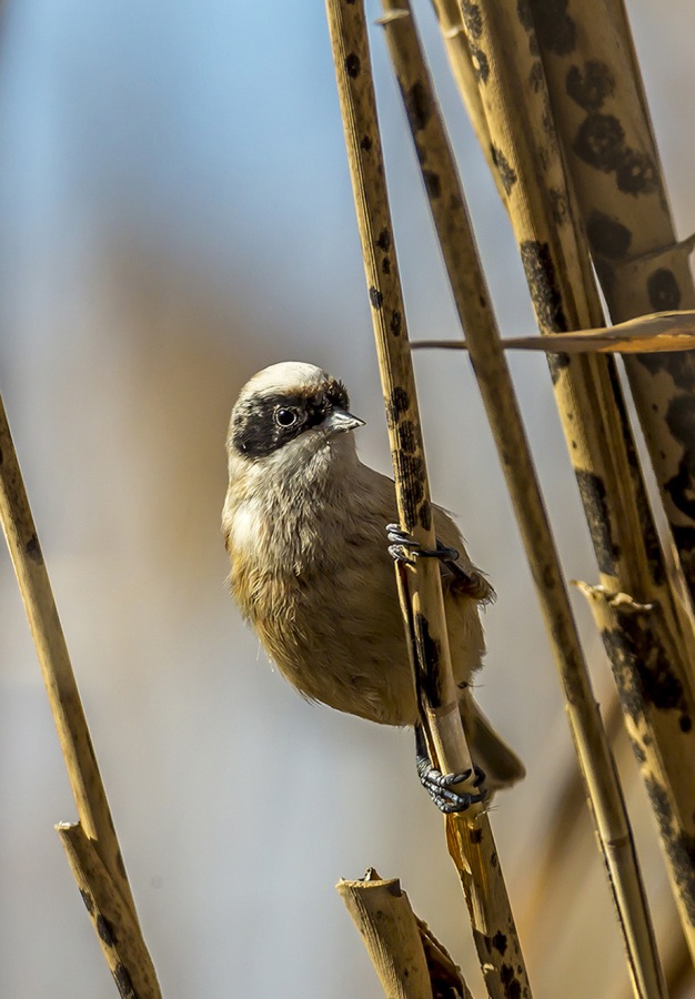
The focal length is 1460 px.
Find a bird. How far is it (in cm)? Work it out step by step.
Location: (342, 567)
Endpoints: (245, 384), (469, 804)
Size in pixels = sqrt((469 - 245)^2 + (804 - 384)^2) = 476 px
Actual size ≈ 8.8 cm
Depth = focal length * actual size / size in pixels = 1460 * 8.8 / 476 = 27.0 cm
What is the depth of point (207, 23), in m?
0.322
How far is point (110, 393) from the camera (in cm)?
34.3
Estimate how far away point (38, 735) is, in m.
0.359
